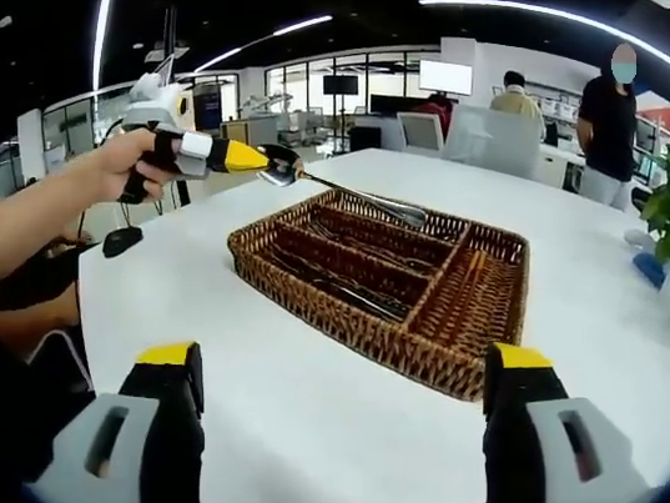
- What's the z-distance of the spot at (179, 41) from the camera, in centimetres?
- 316.2 centimetres or so.
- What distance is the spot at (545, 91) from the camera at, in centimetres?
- Looks like 261.9 centimetres.
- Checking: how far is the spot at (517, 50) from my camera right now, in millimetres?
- Estimated at 2625 millimetres.
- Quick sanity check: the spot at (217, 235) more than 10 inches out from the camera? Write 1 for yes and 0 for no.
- 1
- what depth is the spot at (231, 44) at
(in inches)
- It's roughly 152.3 inches from the lens.
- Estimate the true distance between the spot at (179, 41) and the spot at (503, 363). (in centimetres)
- Just about 591.9 centimetres.
